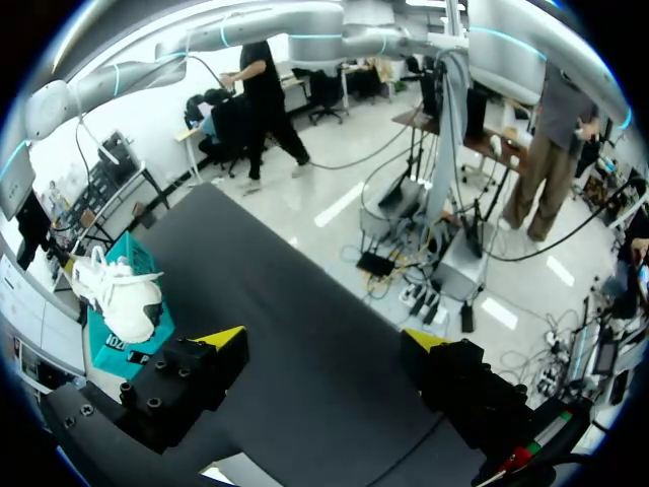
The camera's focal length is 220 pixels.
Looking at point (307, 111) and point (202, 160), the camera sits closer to point (202, 160).
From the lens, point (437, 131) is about 875 millimeters away.
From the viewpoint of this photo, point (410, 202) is 1160 millimeters away.
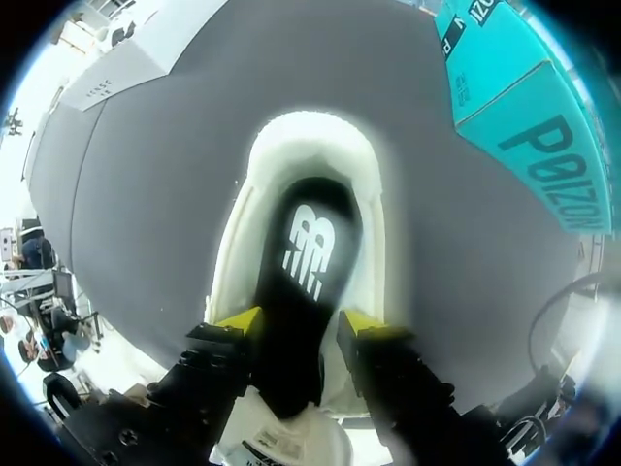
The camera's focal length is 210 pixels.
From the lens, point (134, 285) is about 190 millimeters away.
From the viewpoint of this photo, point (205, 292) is 181 millimeters away.
